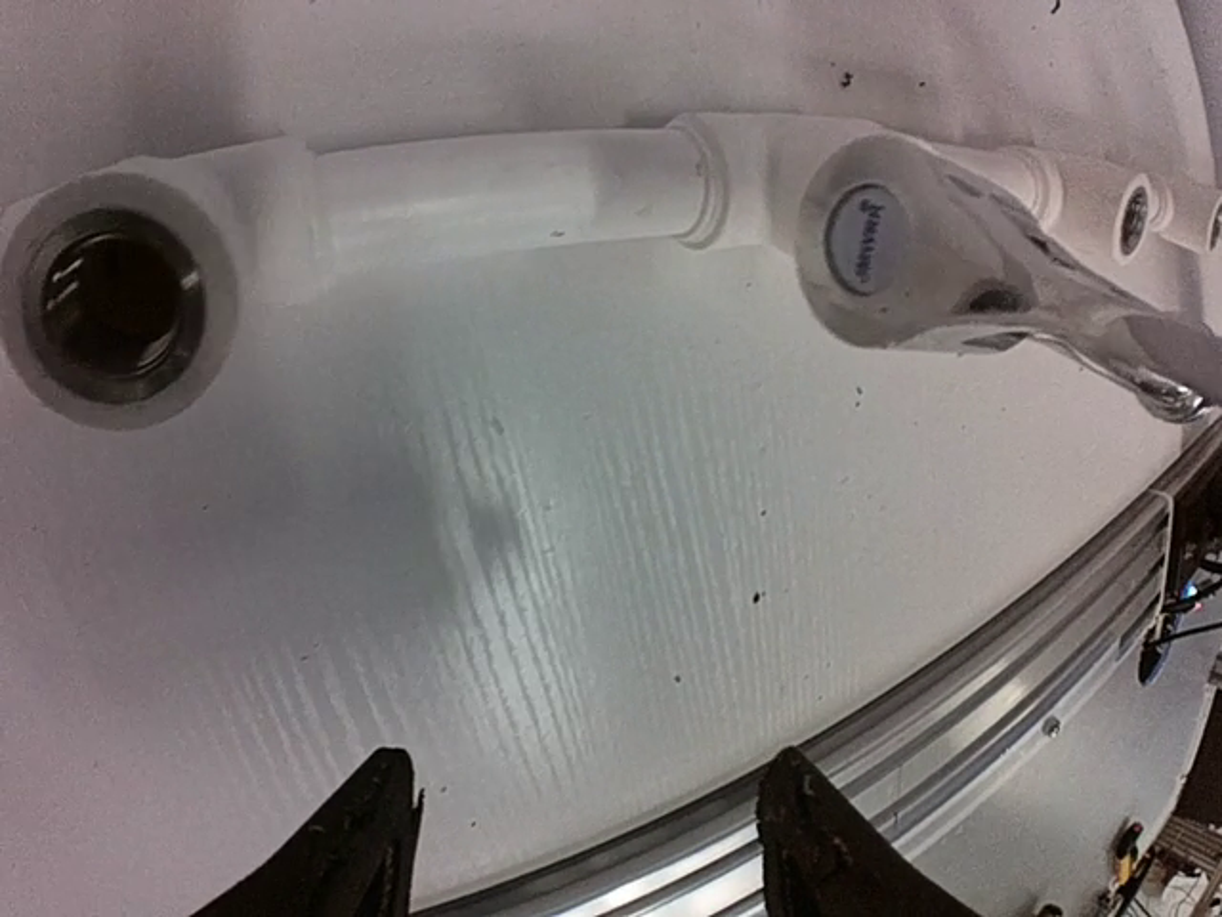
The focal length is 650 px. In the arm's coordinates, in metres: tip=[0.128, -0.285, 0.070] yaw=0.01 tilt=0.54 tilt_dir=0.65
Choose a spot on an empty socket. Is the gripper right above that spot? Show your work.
Empty socket: pixel (119, 304)
Where the gripper would land: (475, 620)
Gap right in the picture ≈ -0.065 m
Gap up in the picture ≈ 0.075 m
Picture right, in the arm's axes = (cos(yaw), sin(yaw)) = (cos(0.01), sin(0.01)) = (1.000, 0.010)
Picture up, in the arm's axes = (-sin(yaw), cos(yaw)) = (-0.010, 1.000)
Move = gap right · picture right + gap up · picture up = -0.065 · (1.000, 0.010) + 0.075 · (-0.010, 1.000) = (-0.066, 0.074) m
New position = tip + move = (0.128, -0.285) + (-0.066, 0.074) = (0.062, -0.211) m
Length of the move = √((-0.066)² + 0.074²) = 0.099 m
Lined up (within 0.02 m)? 0.099 ≥ 0.02, so no
